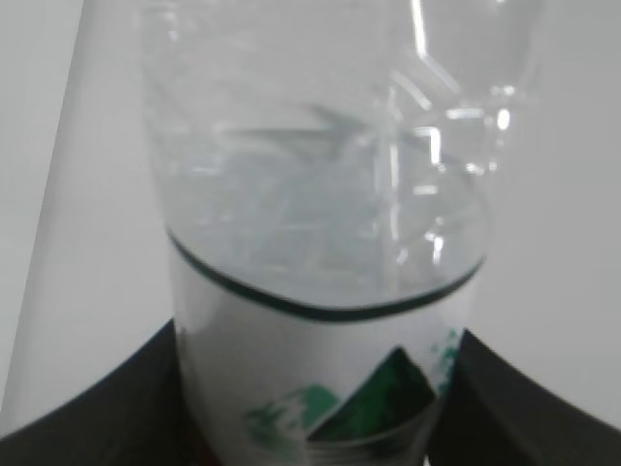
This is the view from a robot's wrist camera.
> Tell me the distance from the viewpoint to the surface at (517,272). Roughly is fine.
0.37 m
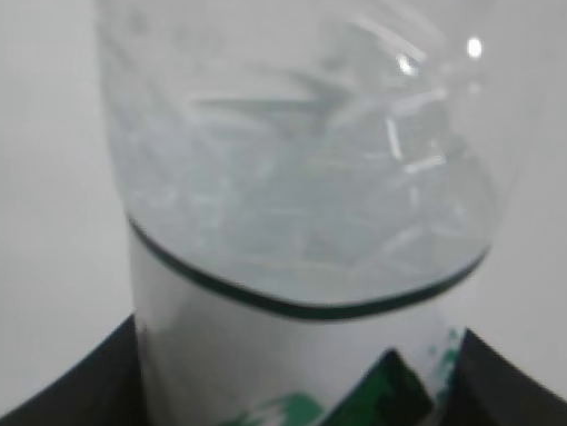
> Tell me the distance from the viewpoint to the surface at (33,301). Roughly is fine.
0.30 m
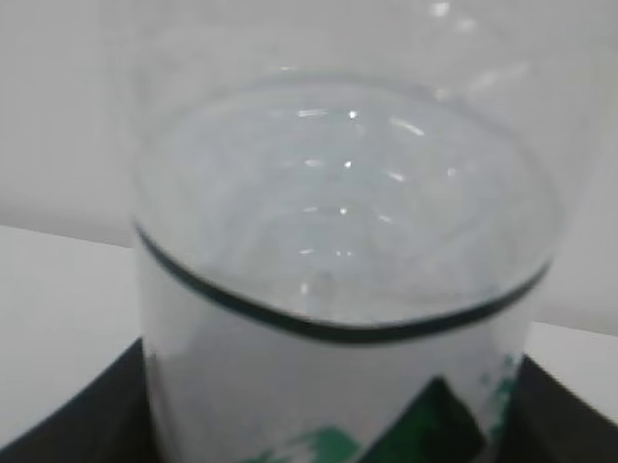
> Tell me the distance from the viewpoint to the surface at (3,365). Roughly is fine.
0.29 m
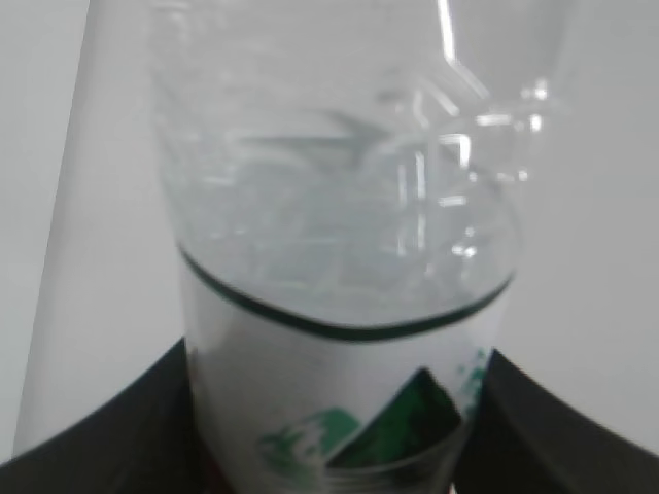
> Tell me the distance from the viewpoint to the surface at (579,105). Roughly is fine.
0.38 m
